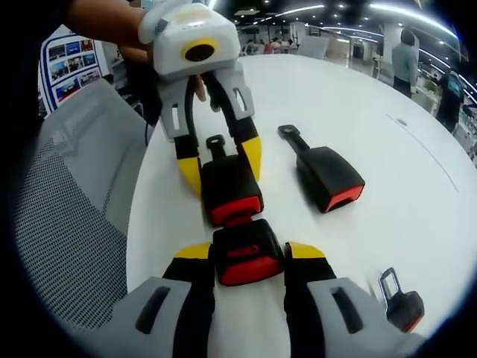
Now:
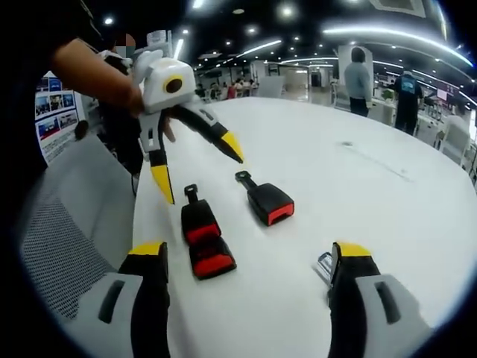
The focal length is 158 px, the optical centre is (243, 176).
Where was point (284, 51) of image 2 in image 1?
[327, 17]
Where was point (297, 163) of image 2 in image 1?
[354, 129]
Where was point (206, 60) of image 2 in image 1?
[242, 16]
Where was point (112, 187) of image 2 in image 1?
[119, 138]
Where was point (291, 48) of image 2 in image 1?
[335, 15]
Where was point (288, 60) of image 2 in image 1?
[330, 26]
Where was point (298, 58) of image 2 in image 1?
[341, 26]
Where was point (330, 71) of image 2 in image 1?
[373, 46]
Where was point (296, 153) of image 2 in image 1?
[352, 117]
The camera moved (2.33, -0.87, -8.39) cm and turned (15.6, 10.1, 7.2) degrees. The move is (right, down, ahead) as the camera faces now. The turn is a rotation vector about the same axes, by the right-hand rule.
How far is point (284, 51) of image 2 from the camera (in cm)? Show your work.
Same point in image 1: (327, 17)
Lens distortion: too large to triangulate
Depth ≈ 461.3 cm
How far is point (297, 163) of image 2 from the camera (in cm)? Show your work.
Same point in image 1: (354, 129)
Lens distortion: too large to triangulate
Depth ≈ 35.6 cm
